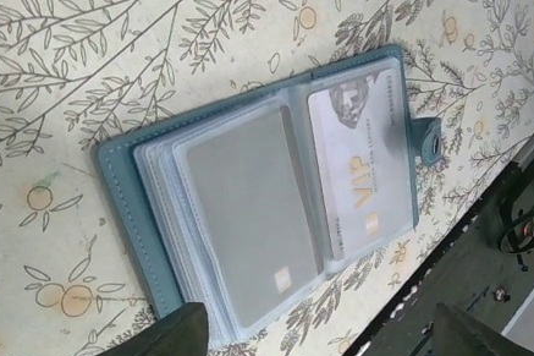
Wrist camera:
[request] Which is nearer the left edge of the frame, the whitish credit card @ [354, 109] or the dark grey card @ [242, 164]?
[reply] The dark grey card.
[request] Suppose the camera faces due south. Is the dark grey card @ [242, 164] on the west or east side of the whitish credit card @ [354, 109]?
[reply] East.
